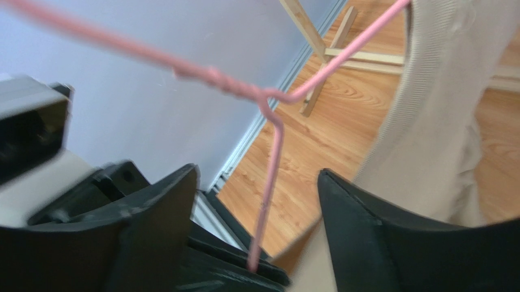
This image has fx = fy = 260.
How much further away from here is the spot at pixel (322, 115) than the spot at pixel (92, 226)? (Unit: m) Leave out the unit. 0.498
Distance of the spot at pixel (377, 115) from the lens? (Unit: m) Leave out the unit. 0.497
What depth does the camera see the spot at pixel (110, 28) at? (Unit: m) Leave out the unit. 0.440
